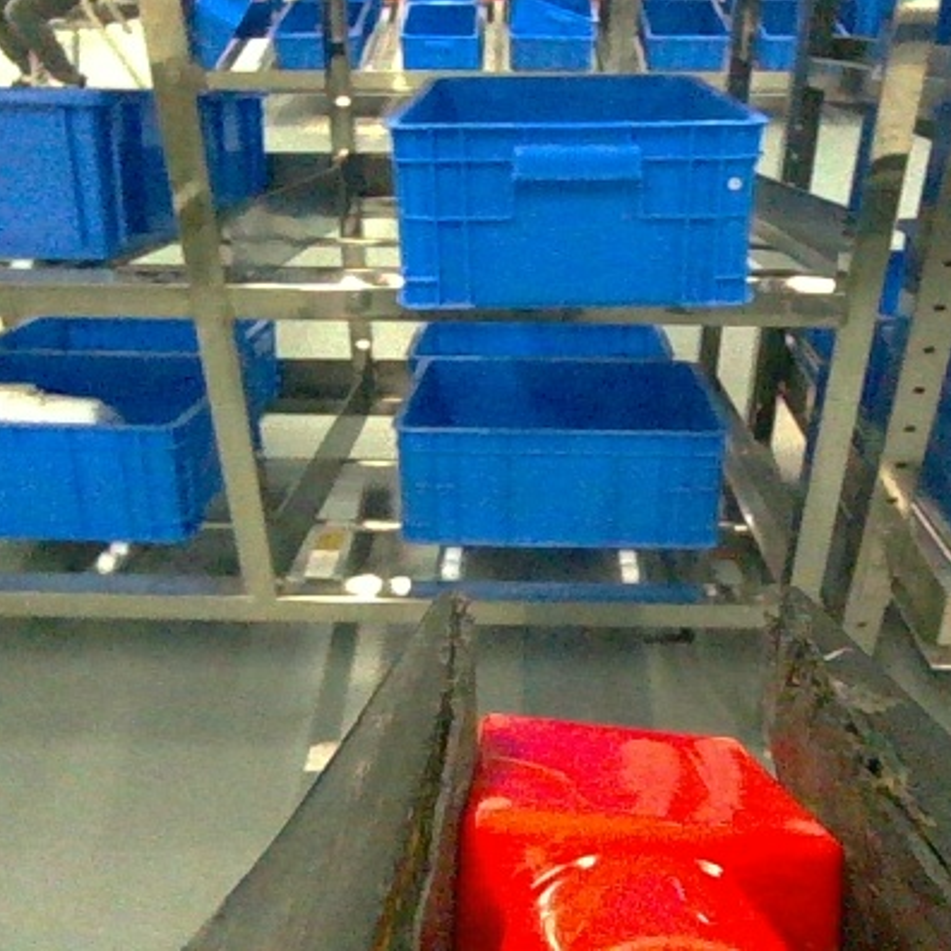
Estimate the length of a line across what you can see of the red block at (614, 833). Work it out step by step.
Actual size ≈ 2.7 cm
Opposite edges: (462, 833), (829, 833)
Size in the image = 829 − 462 = 367 px
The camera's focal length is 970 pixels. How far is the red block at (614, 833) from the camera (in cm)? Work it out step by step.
Depth = focal length × actual size / size in the image = 970 × 2.7 / 367 = 7.1 cm
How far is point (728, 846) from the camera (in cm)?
7.3
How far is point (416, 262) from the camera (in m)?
0.855
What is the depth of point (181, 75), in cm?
85.0
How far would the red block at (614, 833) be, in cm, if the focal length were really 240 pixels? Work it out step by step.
Depth = focal length × actual size / size in the image = 240 × 2.7 / 367 = 1.8 cm
